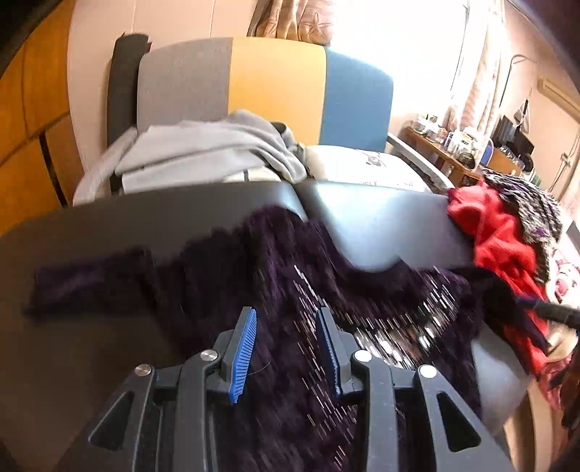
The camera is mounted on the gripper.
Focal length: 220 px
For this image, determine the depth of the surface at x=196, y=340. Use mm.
185

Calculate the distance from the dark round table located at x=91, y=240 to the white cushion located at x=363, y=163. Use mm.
784

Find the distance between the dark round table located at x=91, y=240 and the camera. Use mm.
250

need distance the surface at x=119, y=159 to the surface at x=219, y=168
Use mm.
329

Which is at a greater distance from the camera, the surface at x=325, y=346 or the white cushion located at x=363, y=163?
white cushion located at x=363, y=163

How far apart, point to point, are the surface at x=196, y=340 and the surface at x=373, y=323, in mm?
176

